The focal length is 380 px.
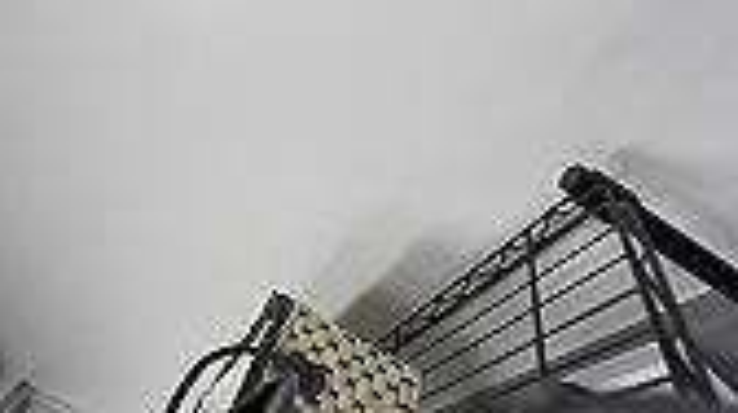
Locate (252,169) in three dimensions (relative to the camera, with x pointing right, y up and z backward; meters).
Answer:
(-0.127, 0.049, -0.462)

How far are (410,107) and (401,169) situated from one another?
72mm

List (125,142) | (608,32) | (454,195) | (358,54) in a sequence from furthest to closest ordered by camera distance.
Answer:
(125,142), (454,195), (358,54), (608,32)

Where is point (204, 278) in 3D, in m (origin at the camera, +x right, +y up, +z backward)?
(-0.266, -0.119, -0.661)

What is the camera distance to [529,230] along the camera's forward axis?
39.9 centimetres

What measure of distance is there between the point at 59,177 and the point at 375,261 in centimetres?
52.5

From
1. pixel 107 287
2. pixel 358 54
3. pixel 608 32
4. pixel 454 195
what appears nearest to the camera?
pixel 608 32

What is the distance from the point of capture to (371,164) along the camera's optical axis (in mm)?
405

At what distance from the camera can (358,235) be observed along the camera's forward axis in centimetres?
49.2

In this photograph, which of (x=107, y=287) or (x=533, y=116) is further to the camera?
(x=107, y=287)

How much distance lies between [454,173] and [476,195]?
35 mm

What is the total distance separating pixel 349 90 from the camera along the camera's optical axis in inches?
14.00

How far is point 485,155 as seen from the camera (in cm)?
36.8

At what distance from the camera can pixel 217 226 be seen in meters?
0.556

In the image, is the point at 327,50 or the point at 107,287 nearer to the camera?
the point at 327,50

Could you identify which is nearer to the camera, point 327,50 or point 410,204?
point 327,50

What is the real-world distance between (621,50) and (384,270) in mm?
357

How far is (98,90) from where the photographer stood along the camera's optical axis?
447 millimetres

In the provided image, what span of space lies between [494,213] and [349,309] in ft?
0.957

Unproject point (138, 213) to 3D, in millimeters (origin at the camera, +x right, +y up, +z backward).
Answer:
(-349, -5, -605)

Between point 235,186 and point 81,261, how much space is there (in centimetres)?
50.8

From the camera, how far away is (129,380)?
1.060 meters

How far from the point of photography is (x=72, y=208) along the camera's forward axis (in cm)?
65.9
